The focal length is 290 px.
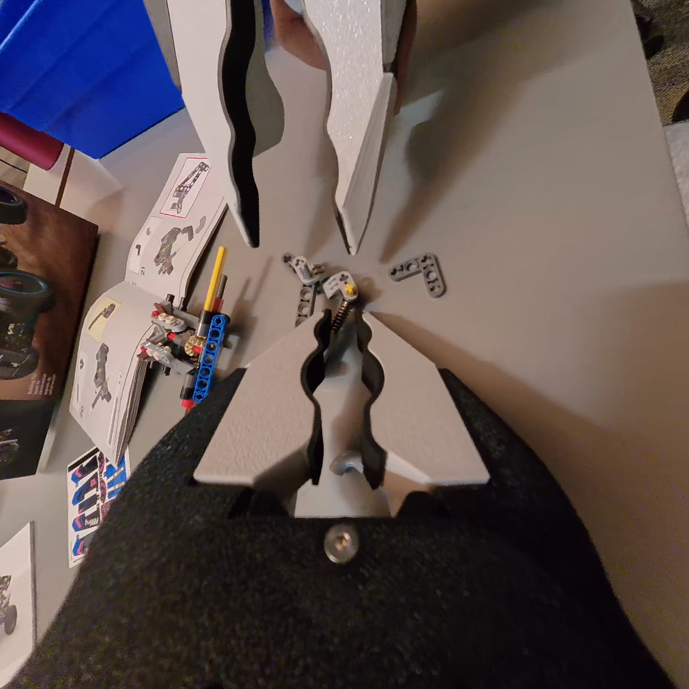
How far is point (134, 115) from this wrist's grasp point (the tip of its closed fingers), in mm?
354

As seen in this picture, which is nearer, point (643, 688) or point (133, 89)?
point (643, 688)

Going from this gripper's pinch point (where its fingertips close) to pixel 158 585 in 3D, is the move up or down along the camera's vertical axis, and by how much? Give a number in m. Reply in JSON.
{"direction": "down", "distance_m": 0.052}

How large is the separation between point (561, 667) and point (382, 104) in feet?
0.466

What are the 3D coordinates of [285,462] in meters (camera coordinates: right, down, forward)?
(-0.014, 0.027, 0.067)

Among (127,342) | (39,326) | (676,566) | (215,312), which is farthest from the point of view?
(39,326)

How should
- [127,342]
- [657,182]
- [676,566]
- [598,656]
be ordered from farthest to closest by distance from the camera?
[127,342] > [657,182] > [676,566] > [598,656]

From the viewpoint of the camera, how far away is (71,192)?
0.387 metres

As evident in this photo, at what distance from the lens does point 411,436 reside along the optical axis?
7.4cm

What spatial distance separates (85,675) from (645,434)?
151 millimetres

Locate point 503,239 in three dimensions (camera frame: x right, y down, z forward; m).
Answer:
(0.073, -0.048, 0.133)

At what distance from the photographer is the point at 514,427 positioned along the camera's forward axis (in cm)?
11.6

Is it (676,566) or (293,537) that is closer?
(293,537)

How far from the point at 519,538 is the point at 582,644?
0.60 inches

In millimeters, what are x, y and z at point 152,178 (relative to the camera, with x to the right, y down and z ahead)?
(-196, -169, 295)

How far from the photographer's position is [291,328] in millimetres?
177

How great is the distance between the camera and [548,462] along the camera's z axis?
0.109 meters

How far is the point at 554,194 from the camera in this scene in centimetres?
12.8

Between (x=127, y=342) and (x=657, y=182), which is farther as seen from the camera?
(x=127, y=342)

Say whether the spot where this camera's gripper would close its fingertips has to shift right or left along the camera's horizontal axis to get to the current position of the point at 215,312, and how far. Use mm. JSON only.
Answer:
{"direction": "left", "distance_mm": 80}

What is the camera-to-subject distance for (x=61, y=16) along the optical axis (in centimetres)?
21.9

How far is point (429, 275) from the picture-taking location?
14.5 cm

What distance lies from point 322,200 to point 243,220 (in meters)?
0.067

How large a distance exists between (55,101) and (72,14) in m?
0.110

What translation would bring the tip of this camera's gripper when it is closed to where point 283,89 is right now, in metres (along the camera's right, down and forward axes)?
(-0.048, -0.188, 0.077)

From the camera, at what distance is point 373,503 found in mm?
134

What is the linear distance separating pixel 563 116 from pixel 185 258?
0.818 feet
